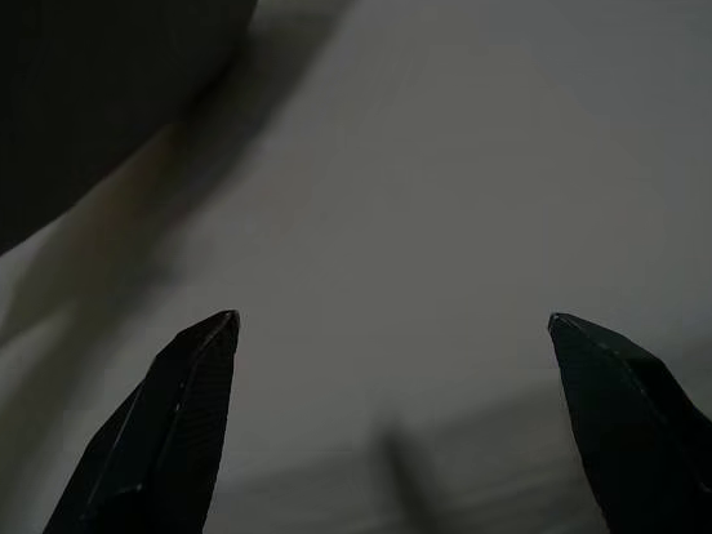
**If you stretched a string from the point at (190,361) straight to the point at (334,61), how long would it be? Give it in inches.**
11.6 inches.

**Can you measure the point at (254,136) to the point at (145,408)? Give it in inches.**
10.6 inches.

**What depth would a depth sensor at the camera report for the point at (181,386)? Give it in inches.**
3.1 inches.

